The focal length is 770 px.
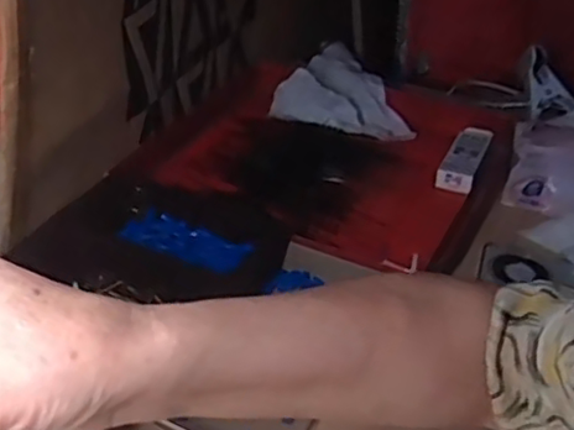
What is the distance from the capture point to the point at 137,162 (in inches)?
31.40

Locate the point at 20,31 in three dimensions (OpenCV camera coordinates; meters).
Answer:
(-0.195, -0.135, 0.558)

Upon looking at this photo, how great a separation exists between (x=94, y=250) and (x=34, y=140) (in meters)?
0.130

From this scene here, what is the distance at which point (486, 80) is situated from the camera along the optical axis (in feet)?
3.687

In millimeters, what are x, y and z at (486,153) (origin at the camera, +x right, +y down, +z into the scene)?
(237, -73, 915)

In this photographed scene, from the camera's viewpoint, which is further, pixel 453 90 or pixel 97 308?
pixel 453 90

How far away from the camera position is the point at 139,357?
28.3 cm

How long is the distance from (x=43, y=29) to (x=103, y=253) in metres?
0.216

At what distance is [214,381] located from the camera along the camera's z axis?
312 mm

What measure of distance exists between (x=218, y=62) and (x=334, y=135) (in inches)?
6.57

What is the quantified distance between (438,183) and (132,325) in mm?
622

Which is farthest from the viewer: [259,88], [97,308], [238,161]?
[259,88]

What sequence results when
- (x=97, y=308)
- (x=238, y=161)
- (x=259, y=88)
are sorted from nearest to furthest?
(x=97, y=308), (x=238, y=161), (x=259, y=88)

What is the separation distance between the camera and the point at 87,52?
0.656 m

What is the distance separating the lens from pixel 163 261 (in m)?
0.696

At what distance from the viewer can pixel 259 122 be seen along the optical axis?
96.0 cm

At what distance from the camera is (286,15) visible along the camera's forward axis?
3.566 ft

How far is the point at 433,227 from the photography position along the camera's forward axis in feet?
2.713

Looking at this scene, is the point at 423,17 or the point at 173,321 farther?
the point at 423,17

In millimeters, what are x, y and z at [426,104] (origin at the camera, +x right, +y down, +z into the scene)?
(186, -148, 1029)

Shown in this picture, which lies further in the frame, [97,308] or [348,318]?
[348,318]

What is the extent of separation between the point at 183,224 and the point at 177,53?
0.690ft

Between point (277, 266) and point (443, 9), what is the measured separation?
2.491 feet
